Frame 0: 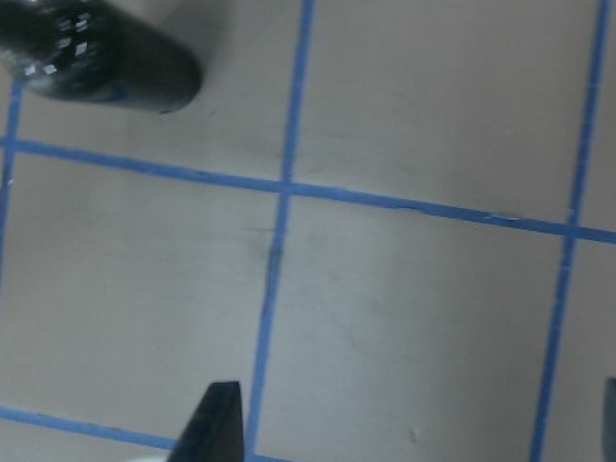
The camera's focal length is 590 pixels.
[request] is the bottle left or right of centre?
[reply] left
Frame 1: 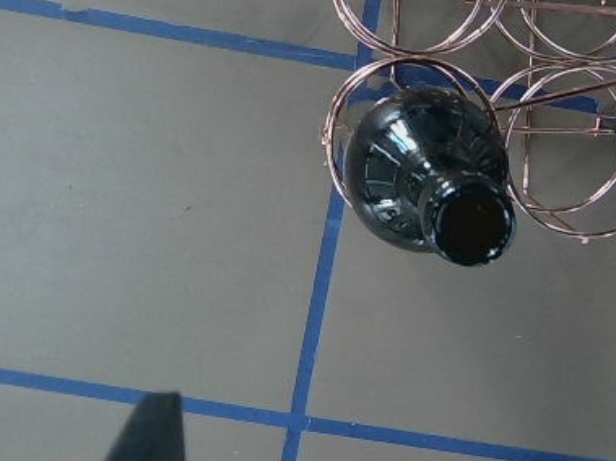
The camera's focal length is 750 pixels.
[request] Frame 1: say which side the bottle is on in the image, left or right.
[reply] right
